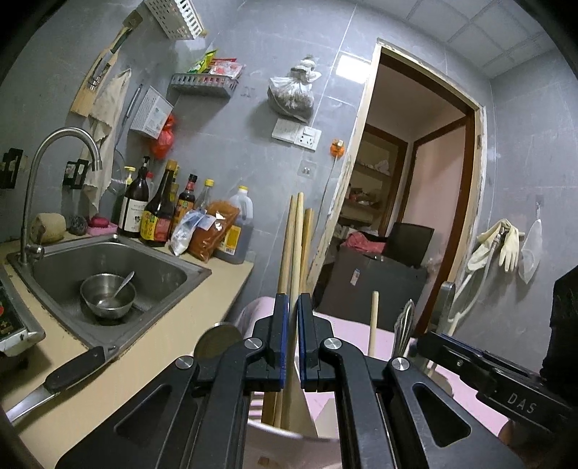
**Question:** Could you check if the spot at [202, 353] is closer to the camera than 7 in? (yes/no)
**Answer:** yes

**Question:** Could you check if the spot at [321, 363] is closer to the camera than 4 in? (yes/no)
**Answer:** yes

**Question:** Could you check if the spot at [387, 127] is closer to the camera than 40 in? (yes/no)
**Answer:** no

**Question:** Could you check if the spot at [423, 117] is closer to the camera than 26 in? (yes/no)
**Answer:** no

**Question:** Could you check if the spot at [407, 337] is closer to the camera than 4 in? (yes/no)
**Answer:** no

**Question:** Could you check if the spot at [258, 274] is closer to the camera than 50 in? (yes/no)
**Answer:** yes

